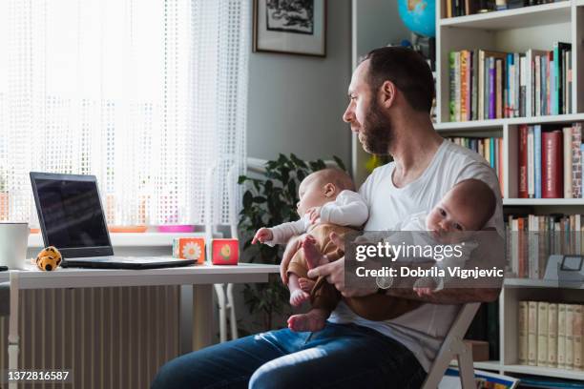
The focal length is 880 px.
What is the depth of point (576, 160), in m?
2.971
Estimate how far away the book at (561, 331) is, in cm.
296.1
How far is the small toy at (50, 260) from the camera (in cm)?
217.4
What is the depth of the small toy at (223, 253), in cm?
257.2
